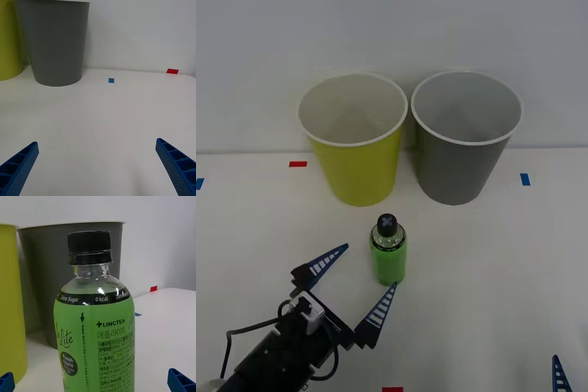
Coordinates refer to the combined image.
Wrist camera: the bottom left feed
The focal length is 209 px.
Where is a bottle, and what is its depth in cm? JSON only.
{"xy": [95, 358], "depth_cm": 14.4}
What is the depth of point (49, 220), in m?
0.467
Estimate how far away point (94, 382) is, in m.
0.152
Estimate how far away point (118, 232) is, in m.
0.369
